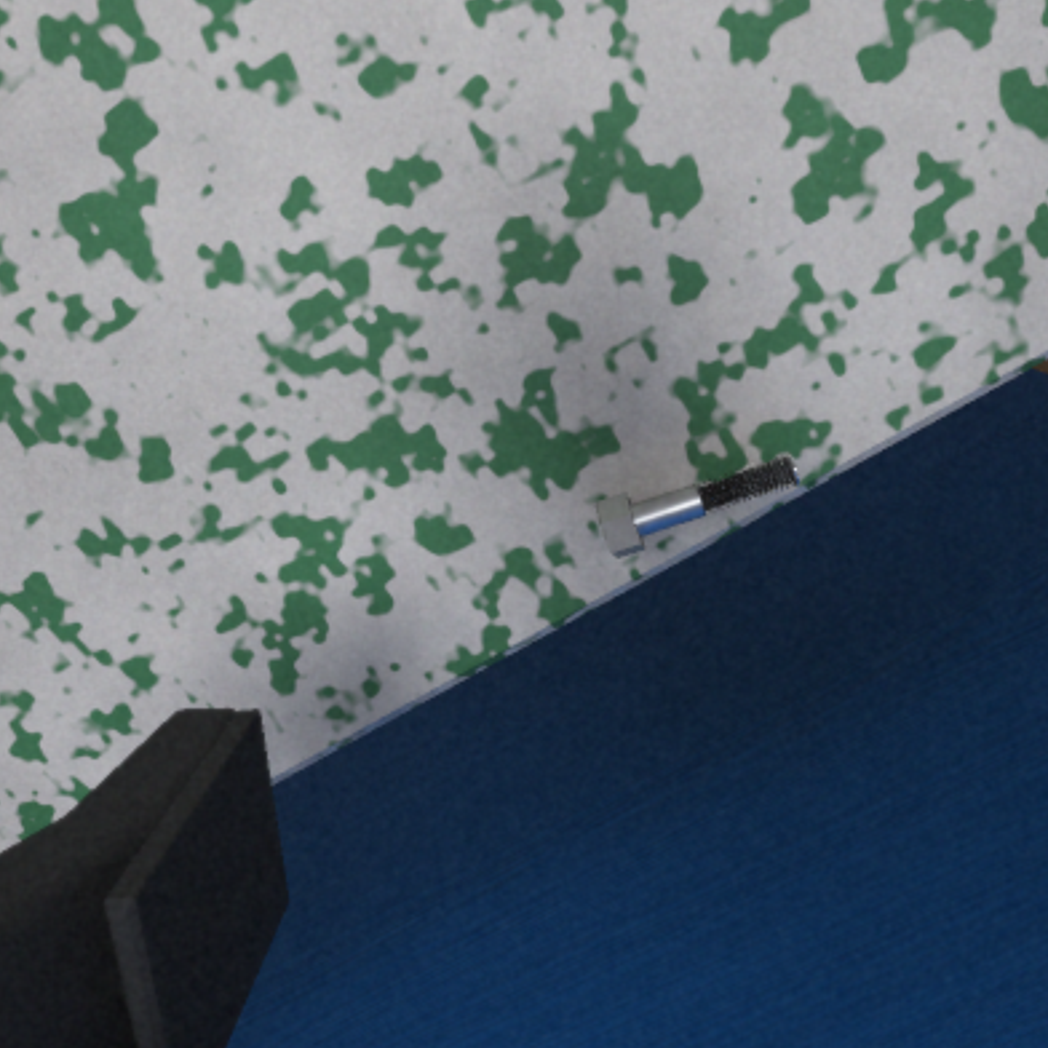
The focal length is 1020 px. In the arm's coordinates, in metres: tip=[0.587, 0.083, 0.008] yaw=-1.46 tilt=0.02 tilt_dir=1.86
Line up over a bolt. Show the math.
Bolt: pixel (685, 503)
Spot straight below the gripper: (704, 525)
Error right in the image ≈ -0.003 m
Error up in the image ≈ 0.006 m
Image right, in the arm's axes = (cos(yaw), sin(yaw)) = (cos(-1.46), sin(-1.46)) = (0.111, -0.994)
Image up, in the arm's axes = (-sin(yaw), cos(yaw)) = (0.994, 0.111)
Move = error right × image right + error up × image up = -0.003 × (0.111, -0.994) + 0.006 × (0.994, 0.111) = (0.006, 0.004) m
Goal = tip + move = (0.587, 0.083) + (0.006, 0.004) = (0.593, 0.087) m
Length of the move = √(0.006² + 0.004²) = 0.007 m
Lined up to begin with (within 0.02 m)? 0.007 < 0.02, so yes
